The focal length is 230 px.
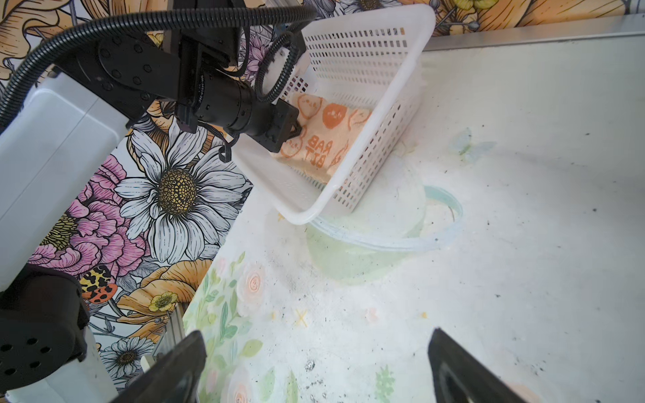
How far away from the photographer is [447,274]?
242 millimetres

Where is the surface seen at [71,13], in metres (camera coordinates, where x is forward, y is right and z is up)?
(0.345, -0.375, 0.264)

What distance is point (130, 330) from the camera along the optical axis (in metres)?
0.548

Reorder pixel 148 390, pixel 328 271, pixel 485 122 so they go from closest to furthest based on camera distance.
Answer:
pixel 148 390 → pixel 485 122 → pixel 328 271

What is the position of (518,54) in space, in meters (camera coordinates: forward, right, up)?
(0.281, 0.228, 0.161)

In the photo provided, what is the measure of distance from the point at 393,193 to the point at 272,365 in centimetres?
30.2

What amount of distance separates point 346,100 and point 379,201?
0.218m

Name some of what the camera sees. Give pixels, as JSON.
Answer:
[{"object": "clear bowl", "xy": [384, 240]}]

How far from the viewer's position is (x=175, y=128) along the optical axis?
0.469m

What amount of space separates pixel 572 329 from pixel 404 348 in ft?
0.447

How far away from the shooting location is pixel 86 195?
1.375 ft

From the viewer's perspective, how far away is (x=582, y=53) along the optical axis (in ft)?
0.800

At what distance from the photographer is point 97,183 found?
424 millimetres

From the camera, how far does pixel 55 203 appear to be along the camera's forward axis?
189 millimetres

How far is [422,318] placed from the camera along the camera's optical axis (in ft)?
0.792

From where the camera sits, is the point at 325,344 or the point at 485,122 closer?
the point at 485,122

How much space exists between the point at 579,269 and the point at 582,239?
0.024 meters
